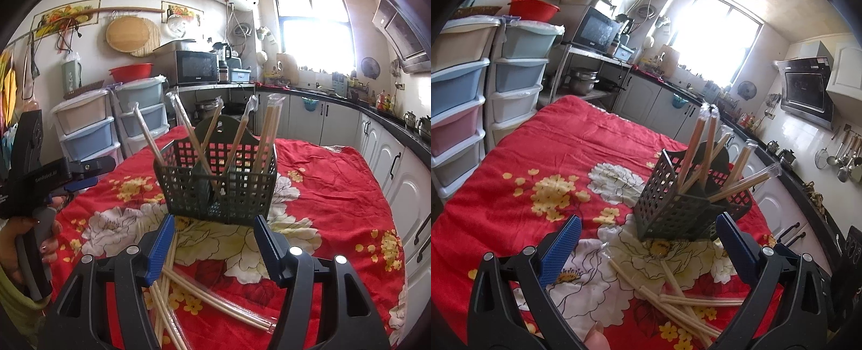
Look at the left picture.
Q: Depth check: which is nearer the camera, the spot at pixel 333,72 or the cloth-covered table at 336,188?
A: the cloth-covered table at 336,188
Q: What distance is the spot at pixel 295,231 from the camera at?
A: 22.3 centimetres
Q: Could you estimate how far the spot at pixel 201,59 is from the camera?
A: 101.1 centimetres
Q: Is it the case that the spot at pixel 142,205 is closer to the camera than the spot at pixel 261,46? Answer yes or no.
A: yes
Q: What's the distance to the spot at pixel 143,161 from the camera position?
A: 48.8 centimetres
Q: The spot at pixel 333,72 to the cloth-covered table at 336,188, how far?
A: 219.7 centimetres
